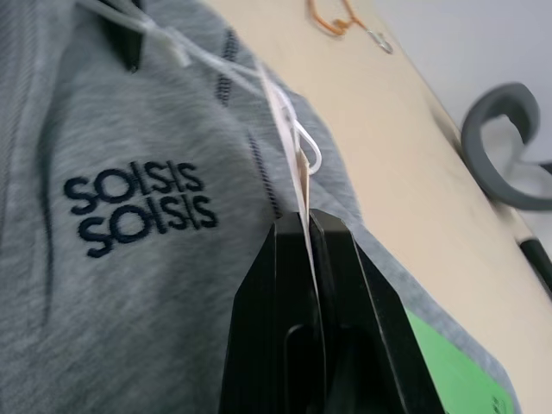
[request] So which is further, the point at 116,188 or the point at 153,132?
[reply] the point at 153,132
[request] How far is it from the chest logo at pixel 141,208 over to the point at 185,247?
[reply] 1.9 centimeters
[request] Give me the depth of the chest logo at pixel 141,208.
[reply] 11.1 centimeters
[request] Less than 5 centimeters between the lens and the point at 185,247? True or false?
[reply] false
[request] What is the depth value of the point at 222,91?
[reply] 16.4 centimeters
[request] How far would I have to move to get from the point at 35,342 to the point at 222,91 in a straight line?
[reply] 12.6 centimeters
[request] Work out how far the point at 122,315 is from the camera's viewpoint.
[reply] 9.1 centimeters
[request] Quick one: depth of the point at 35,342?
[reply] 8.1 centimeters
